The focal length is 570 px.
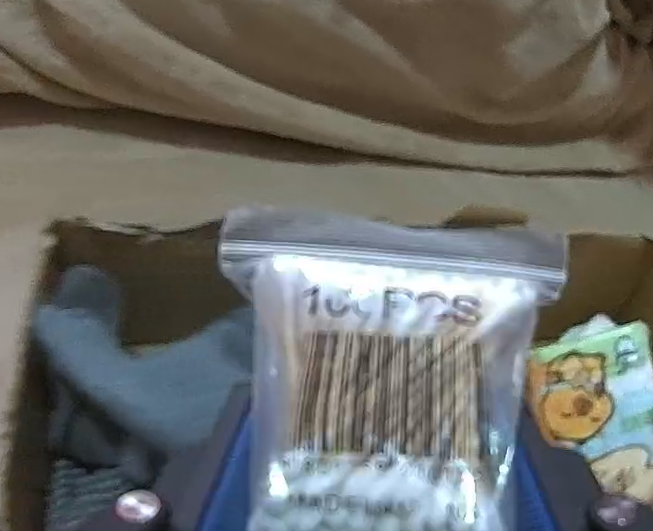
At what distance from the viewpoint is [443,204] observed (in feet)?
1.050

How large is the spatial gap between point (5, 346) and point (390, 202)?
21.3 cm

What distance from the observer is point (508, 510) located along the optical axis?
97 mm

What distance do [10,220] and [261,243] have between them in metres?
0.208

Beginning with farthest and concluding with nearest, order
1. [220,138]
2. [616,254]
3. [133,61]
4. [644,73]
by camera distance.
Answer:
[644,73] → [220,138] → [133,61] → [616,254]

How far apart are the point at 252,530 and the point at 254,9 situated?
25.7 cm

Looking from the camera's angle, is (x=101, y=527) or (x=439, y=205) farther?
(x=439, y=205)

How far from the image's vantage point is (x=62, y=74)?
0.295 meters

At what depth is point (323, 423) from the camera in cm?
10.2

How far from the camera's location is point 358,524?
0.097 m

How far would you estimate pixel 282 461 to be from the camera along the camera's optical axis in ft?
0.330

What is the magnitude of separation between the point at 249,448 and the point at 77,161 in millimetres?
256

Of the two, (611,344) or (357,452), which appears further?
(611,344)

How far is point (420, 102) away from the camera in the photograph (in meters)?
0.317

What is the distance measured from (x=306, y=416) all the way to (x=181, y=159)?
0.242 meters

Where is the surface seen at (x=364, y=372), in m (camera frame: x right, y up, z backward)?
(0.007, -0.020, -0.106)

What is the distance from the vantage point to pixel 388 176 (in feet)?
1.081

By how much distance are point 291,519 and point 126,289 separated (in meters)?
0.128

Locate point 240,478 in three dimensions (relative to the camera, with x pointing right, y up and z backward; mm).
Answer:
(-16, -37, -94)

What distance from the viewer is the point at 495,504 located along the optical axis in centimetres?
9.7

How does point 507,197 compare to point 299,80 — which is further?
point 507,197

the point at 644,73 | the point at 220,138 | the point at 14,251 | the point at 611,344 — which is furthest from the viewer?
the point at 644,73

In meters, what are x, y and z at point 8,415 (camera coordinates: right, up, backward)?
(-0.086, -0.040, -0.132)
